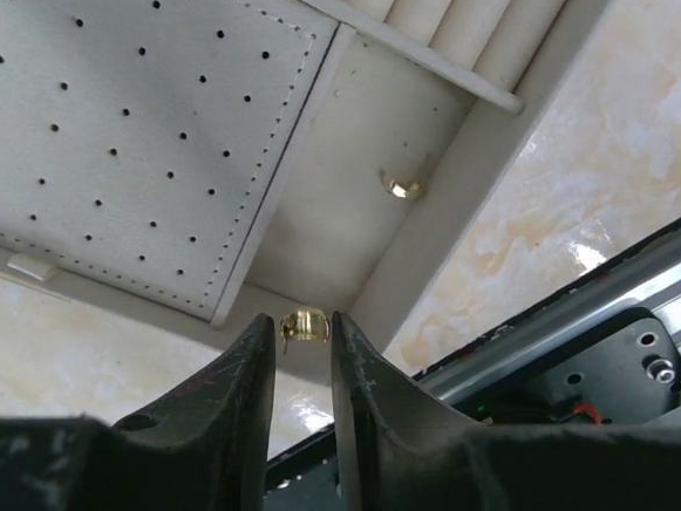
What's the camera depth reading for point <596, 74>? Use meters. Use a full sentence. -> The depth of point <596, 74> is 0.208 metres.
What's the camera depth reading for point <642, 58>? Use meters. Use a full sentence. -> The depth of point <642, 58> is 0.207 metres.
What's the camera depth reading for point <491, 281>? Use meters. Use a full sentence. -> The depth of point <491, 281> is 0.252 metres.
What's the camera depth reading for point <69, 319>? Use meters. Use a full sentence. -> The depth of point <69, 319> is 0.248 metres.
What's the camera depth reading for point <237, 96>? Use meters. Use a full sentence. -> The depth of point <237, 96> is 0.131 metres.
